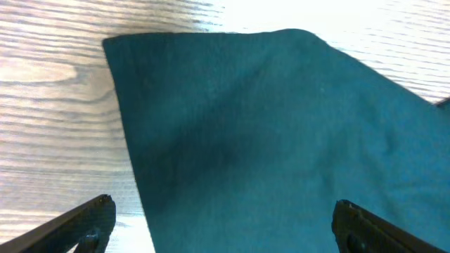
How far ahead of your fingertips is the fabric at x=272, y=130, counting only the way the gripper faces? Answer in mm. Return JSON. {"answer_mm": 98}
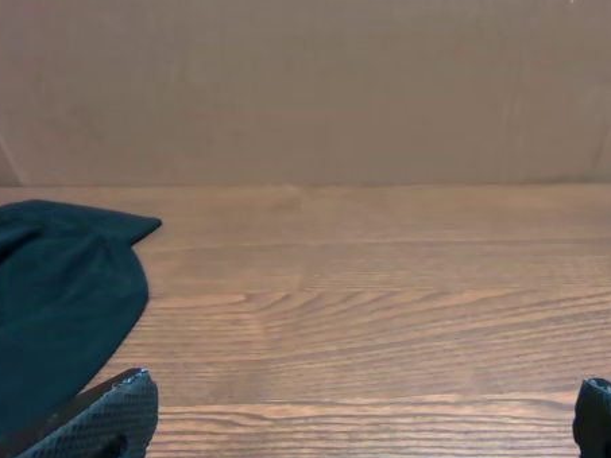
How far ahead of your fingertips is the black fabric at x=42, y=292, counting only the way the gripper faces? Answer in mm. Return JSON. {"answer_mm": 239}
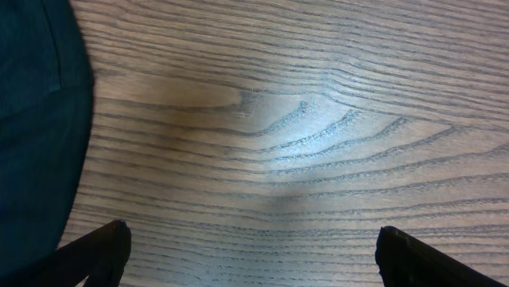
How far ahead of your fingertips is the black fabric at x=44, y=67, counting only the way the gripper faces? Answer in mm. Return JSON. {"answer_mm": 75}
